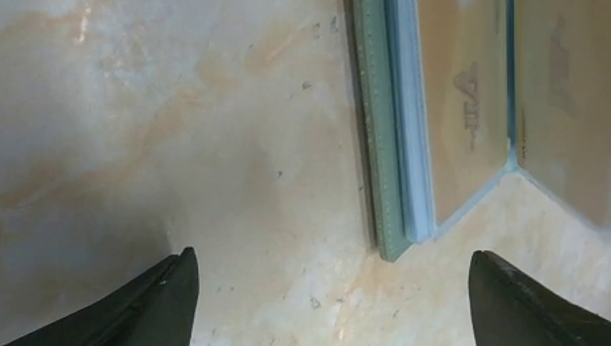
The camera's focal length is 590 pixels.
<question>Is the surface at (201, 30) more remote from the camera than the surface at (588, 86)? True or false?</question>
<answer>false</answer>
<question>For this image, determine the depth of the grey-green card holder at pixel (373, 108).</question>
<answer>18.1cm</answer>
<question>What is the depth value of the surface at (287, 337)?</question>
<answer>18.8cm</answer>
<question>What's the distance from my viewpoint to the surface at (226, 305)?</question>
<answer>16.8cm</answer>
<question>Can you tell how far the surface at (405, 30) is from the camera?</question>
<answer>17.2cm</answer>
<question>Estimate depth: the surface at (484, 21).</question>
<answer>19.8cm</answer>
<question>Can you tell how far the surface at (297, 313) is from the camera?</question>
<answer>18.9cm</answer>
